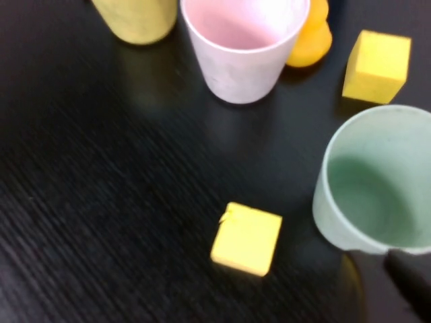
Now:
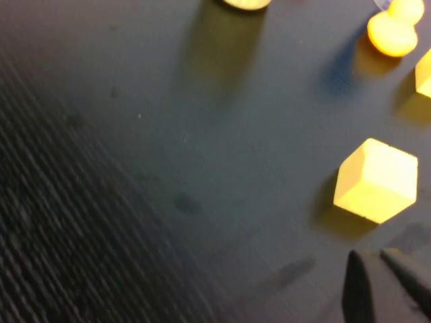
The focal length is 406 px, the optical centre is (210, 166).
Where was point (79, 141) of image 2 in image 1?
out of view
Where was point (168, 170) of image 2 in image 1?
[66, 264]
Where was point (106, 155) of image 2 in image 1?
[13, 259]
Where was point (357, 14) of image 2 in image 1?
hidden
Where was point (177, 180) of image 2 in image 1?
[74, 273]
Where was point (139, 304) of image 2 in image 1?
out of view
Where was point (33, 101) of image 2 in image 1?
out of view
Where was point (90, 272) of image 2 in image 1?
out of view
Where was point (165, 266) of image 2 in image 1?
out of view
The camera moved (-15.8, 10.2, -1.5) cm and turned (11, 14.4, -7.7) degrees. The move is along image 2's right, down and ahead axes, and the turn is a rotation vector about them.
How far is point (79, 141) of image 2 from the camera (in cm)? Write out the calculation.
Match in image 1: out of view, so can't triangulate
Depth by eye ≈ 25.3 cm
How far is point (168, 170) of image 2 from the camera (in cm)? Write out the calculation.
Match in image 1: (66, 264)
Lens distortion: small
With the camera's turn undone = (66, 264) rotated by (-11, -14.4, 7.7) degrees = (-100, 340)
Disparity in x = -100 − 168 = -268 px
Pixels from centre = -100 − 210 = -310 px
Depth = (focal length × move right − pixels from centre × move ahead) ÷ disparity = (406 × (-15.8) − (-310) × (-1.5)) ÷ (-268) = (-6414.8 − 465) ÷ (-268) = -6879.8 ÷ (-268) = 25.7 cm
